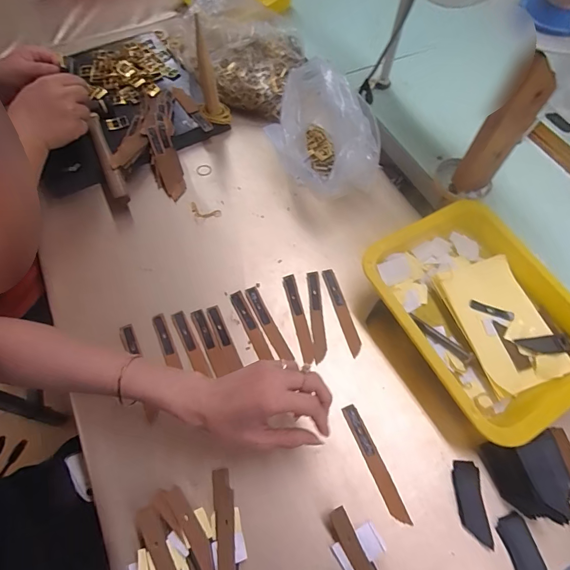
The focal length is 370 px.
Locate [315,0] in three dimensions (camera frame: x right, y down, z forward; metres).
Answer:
(0.078, -0.720, 0.947)

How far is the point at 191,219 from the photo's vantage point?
1.819ft

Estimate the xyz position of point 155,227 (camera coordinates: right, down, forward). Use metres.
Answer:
(-0.189, -0.085, 0.547)

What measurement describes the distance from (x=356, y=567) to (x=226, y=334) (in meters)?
0.28

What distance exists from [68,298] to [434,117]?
70.0 centimetres

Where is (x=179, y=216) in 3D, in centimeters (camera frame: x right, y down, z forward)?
(-15.7, -10.2, 55.7)

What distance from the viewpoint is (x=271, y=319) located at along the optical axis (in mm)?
475

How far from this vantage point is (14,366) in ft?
1.14

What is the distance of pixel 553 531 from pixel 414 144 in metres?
0.66

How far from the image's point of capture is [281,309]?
1.617 feet

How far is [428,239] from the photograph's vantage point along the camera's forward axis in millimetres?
489

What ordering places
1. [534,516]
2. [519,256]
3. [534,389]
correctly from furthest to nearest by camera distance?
1. [519,256]
2. [534,389]
3. [534,516]

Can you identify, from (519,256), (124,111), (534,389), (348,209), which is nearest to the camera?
(534,389)

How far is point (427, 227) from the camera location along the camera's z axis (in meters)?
0.47

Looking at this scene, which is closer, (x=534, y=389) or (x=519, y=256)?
(x=534, y=389)

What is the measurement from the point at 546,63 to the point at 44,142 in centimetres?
58.3

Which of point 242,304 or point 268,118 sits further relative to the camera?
point 268,118

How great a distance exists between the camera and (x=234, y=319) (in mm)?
480

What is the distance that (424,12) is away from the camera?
54.2cm

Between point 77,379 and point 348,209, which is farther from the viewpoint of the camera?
point 348,209

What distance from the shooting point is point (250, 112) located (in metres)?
0.65

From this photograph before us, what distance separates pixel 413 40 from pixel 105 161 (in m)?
0.50

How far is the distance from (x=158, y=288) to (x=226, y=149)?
270 millimetres
